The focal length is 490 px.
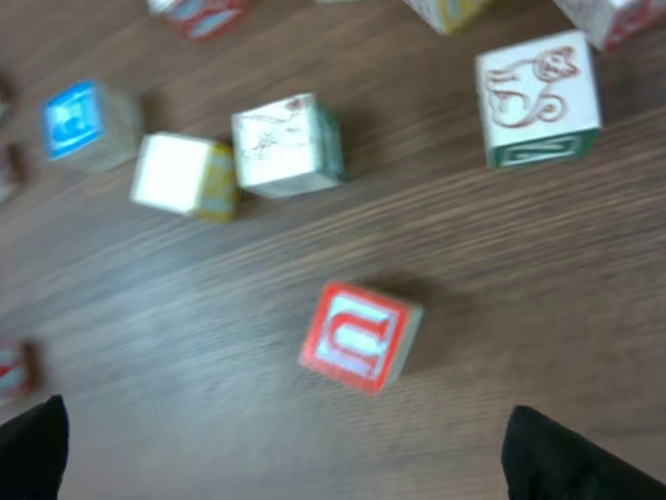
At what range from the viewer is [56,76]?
26.6cm

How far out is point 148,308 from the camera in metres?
0.230

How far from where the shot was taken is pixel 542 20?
0.616 ft

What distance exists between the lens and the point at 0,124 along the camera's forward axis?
278mm

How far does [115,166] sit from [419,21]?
0.162 meters

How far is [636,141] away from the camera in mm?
176

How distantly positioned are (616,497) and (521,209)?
0.427 ft

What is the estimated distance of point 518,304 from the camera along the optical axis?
7.19 inches

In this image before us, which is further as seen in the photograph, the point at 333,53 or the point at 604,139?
the point at 333,53

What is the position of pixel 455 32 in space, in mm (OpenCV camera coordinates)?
(47, -86, 197)

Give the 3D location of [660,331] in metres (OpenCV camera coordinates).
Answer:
(0.106, 0.027, 0.169)

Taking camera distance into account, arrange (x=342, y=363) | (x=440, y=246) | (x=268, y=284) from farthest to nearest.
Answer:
(x=268, y=284), (x=440, y=246), (x=342, y=363)

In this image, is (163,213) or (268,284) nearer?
(268,284)

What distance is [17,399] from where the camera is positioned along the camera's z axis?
0.822 feet

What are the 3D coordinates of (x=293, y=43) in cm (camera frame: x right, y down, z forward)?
(-1.8, -9.3, 22.0)

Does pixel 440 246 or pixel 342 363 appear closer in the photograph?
pixel 342 363

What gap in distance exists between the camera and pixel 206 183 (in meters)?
0.199

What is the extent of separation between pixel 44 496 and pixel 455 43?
197 mm

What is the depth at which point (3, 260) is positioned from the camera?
0.875 feet

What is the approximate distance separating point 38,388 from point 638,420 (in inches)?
10.66

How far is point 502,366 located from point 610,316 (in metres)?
0.039

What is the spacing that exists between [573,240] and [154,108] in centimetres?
19.7

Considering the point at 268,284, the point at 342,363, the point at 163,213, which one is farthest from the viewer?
the point at 163,213
